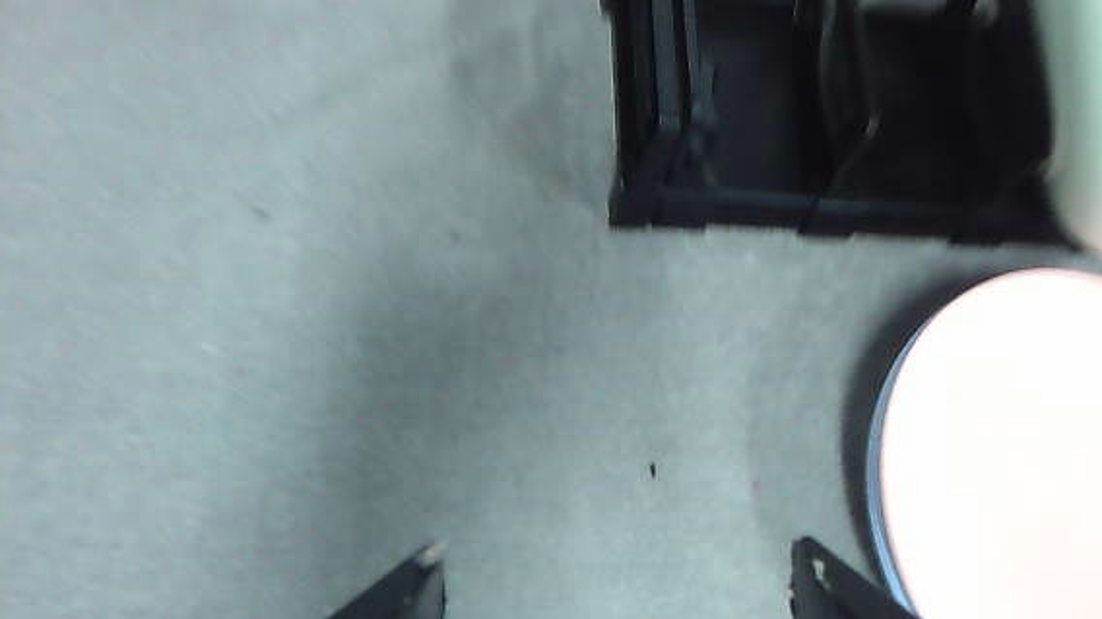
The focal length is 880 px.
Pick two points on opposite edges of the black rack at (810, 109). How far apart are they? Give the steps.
True size ≈ 17.3 cm
Edges: (613, 57), (1043, 78)
Apparent size = √((1043 - 613)² + (78 - 57)²) = 431 px
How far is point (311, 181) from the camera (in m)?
0.35
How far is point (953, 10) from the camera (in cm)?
41.2
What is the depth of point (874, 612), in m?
0.10
